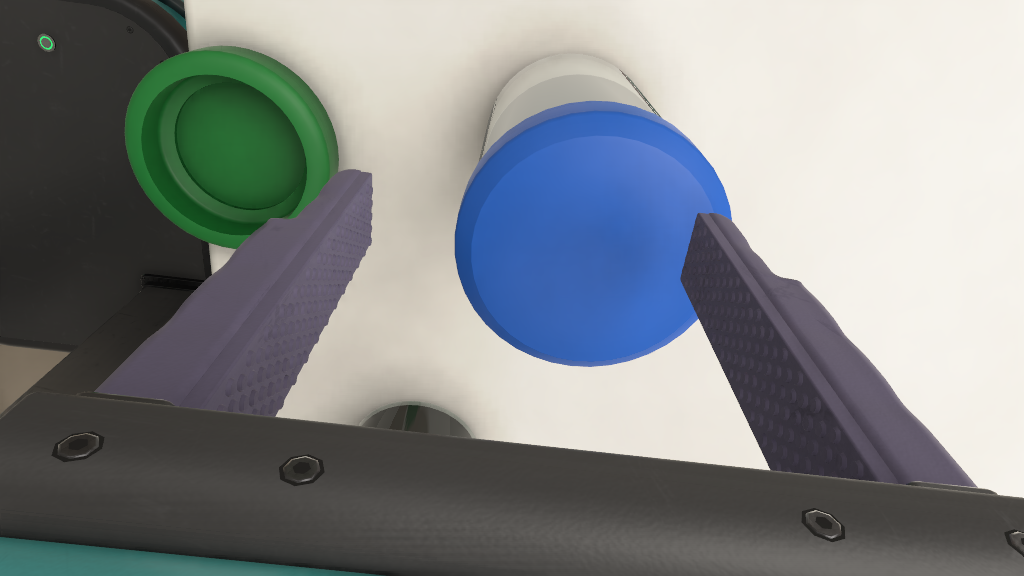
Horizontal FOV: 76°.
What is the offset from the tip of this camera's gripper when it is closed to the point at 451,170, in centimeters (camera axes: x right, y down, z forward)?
(-4.4, -5.4, 20.1)

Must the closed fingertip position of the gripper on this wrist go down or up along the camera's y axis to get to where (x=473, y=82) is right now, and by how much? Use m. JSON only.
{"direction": "up", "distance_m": 0.102}

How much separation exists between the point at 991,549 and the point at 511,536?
54 millimetres

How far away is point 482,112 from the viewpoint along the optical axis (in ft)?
1.286

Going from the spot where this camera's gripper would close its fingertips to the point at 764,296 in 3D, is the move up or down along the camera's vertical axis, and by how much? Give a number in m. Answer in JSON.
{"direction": "down", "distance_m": 0.021}

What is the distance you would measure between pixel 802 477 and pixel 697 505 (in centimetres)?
1.6

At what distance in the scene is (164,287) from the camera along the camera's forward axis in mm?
964

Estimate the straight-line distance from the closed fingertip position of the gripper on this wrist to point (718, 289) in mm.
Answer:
62

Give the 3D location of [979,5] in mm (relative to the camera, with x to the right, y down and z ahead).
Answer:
(258, -156, 359)

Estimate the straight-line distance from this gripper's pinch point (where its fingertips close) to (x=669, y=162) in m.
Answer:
0.057

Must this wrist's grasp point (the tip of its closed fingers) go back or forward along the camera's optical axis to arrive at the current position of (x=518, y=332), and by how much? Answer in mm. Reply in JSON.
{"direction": "forward", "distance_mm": 51}

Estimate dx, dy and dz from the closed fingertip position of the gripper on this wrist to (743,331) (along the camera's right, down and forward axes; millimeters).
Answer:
(49, 30, -53)

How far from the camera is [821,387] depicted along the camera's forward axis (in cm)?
12.0

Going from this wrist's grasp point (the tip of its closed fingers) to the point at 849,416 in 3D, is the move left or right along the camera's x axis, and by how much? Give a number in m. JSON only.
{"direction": "right", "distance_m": 0.052}

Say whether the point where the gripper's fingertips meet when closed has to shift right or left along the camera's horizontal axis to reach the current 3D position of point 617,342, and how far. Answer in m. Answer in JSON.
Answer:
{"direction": "right", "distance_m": 0.036}

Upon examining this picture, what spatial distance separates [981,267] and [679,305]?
0.306 metres

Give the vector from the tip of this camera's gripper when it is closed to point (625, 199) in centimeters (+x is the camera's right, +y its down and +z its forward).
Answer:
(3.4, -1.2, 2.1)

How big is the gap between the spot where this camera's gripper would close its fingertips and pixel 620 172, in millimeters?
42

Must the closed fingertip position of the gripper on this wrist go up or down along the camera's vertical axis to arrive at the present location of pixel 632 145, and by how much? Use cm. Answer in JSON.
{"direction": "up", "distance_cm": 3.0}

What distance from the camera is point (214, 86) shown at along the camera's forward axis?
38.8 cm
